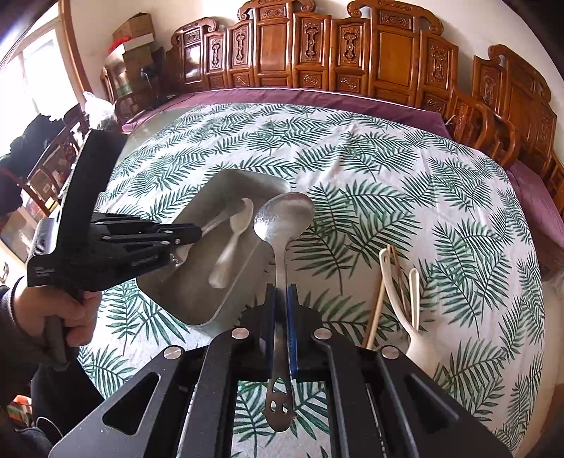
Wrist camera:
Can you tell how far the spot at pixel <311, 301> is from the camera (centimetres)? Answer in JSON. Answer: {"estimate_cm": 23.1}
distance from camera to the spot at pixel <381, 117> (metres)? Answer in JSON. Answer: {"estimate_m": 0.736}
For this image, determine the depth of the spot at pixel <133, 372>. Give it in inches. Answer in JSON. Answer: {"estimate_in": 7.3}
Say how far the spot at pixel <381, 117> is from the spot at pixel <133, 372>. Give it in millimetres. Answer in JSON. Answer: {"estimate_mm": 1057}
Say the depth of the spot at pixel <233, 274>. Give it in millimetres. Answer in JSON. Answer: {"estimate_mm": 258}
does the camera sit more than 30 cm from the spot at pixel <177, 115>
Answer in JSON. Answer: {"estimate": true}
